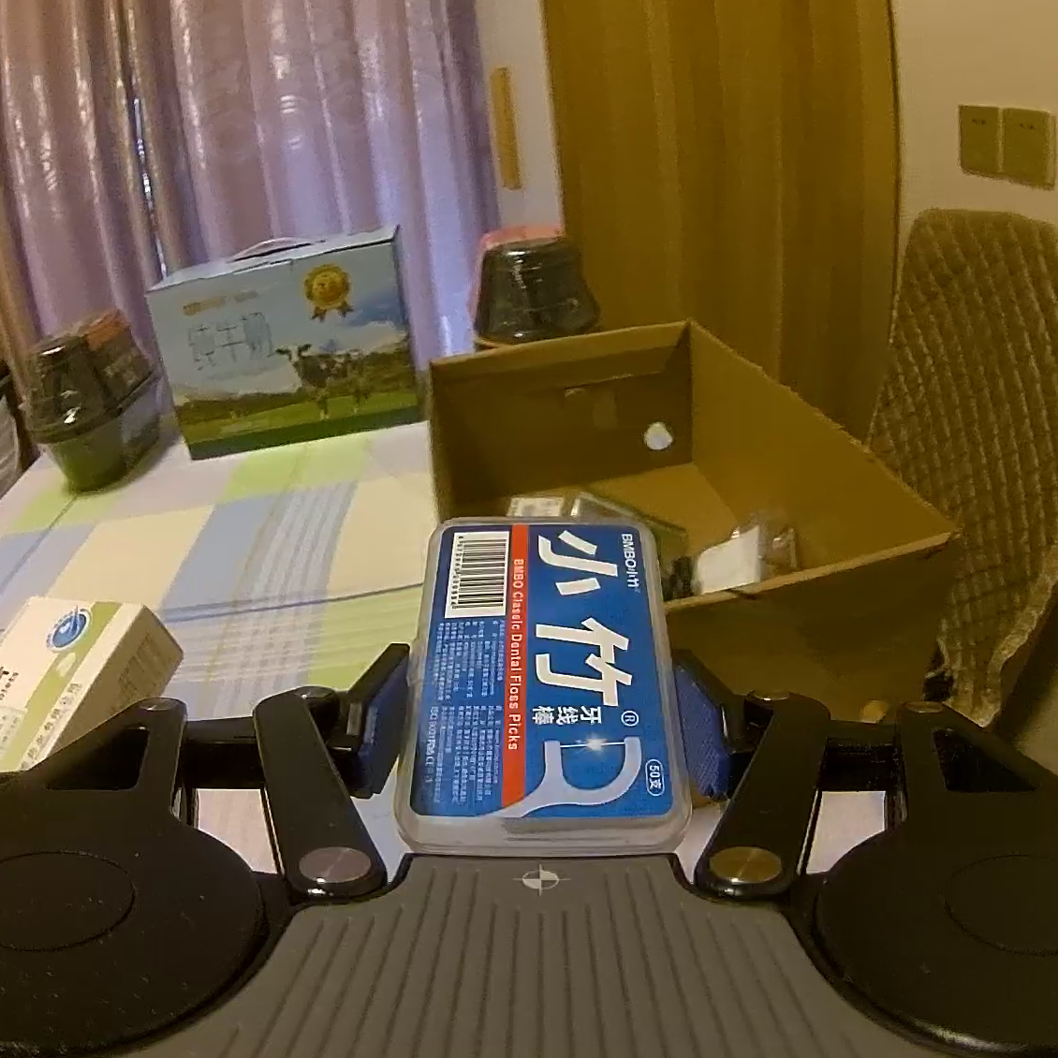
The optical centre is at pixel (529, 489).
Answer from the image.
Using the camera axes x right, y down, z forward, what are the x, y, z coordinates of the blue label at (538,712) in inches? [0.0, 1.5, 4.6]
